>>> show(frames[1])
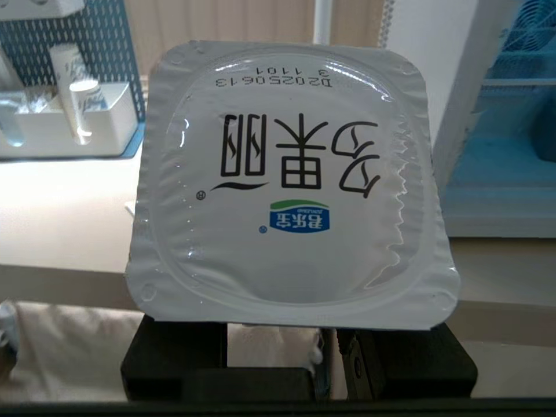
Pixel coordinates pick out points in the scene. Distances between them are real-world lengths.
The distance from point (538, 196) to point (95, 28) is 0.827 m.
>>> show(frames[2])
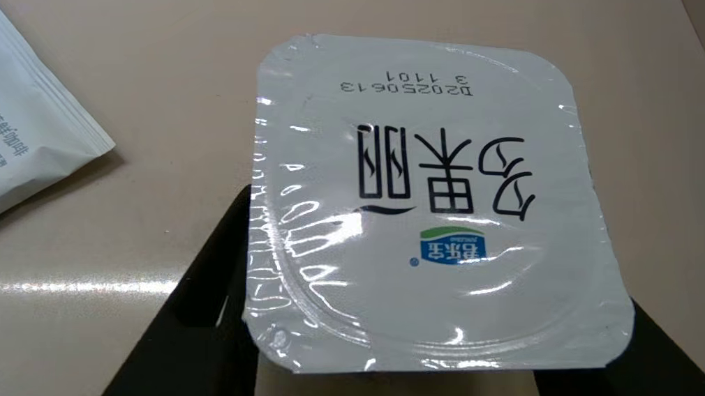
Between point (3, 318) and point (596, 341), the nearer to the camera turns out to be point (596, 341).
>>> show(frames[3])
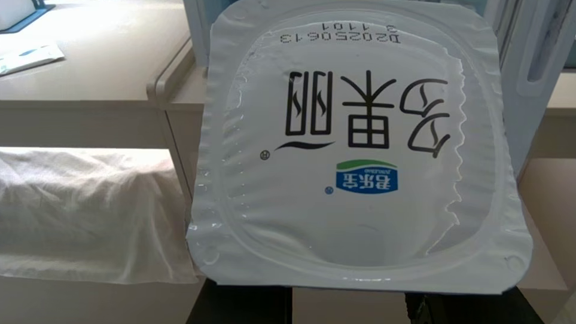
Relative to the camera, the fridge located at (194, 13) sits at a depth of 0.624 m.
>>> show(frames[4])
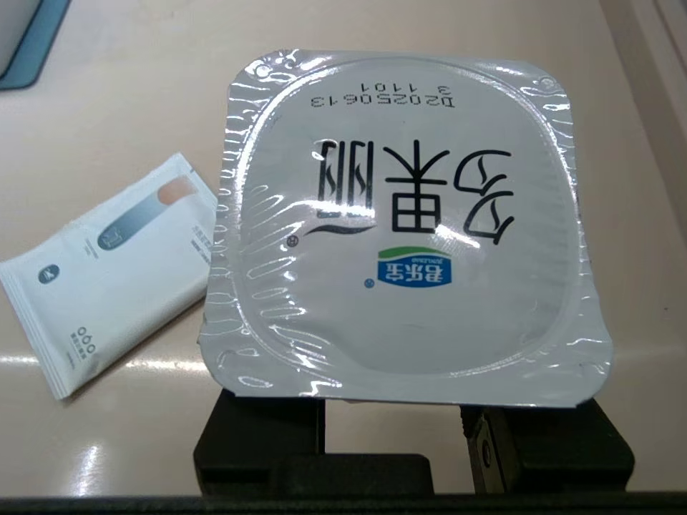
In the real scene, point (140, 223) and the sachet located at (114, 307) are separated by 0.054 m, point to point.
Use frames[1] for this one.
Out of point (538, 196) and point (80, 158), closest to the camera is point (538, 196).
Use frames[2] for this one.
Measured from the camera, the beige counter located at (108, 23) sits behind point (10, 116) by 0.029 m.
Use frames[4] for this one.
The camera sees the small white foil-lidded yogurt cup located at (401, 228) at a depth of 0.080 m.
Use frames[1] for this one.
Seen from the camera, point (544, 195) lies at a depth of 0.573 m.
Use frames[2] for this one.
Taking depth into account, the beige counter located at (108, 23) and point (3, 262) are 0.091 m apart.
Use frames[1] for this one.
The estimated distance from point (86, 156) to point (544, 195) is 0.796 m.
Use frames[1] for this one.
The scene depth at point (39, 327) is 0.822 m.
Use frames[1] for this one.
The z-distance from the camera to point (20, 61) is 0.737 m.
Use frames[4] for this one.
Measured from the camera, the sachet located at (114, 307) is 0.248 m away.
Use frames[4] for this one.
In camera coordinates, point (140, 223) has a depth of 0.274 m.
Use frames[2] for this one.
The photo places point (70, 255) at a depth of 0.125 m.
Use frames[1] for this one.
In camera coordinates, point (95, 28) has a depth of 0.719 m.
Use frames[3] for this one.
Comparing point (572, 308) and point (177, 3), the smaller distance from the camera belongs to point (177, 3).
